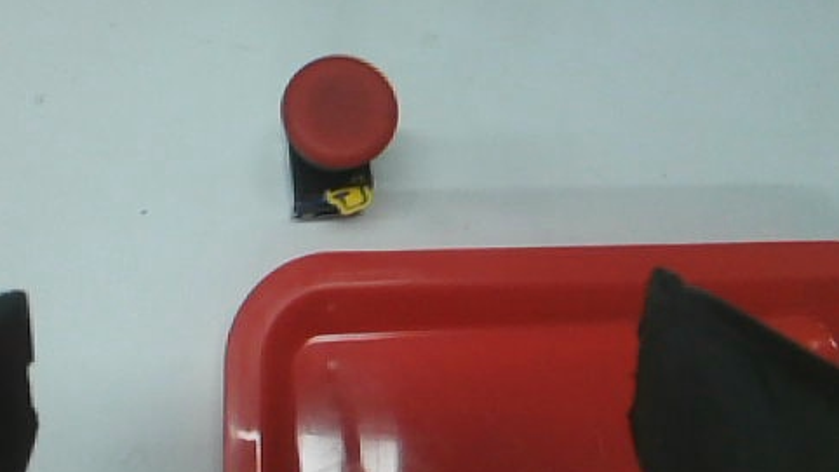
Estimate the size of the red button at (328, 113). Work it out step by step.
Real size ~ 3.8 cm
Opposite edges: (282, 113), (397, 113)
Size in pixels = 397 - 282 = 115 px
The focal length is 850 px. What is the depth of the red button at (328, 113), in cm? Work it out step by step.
Depth = focal length * real size / size in pixels = 850 * 3.8 / 115 = 28.1 cm
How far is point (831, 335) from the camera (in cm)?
34.4
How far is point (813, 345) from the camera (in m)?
0.343
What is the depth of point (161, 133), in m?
0.350
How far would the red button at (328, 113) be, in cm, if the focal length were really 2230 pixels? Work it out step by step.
Depth = focal length * real size / size in pixels = 2230 * 3.8 / 115 = 73.7 cm
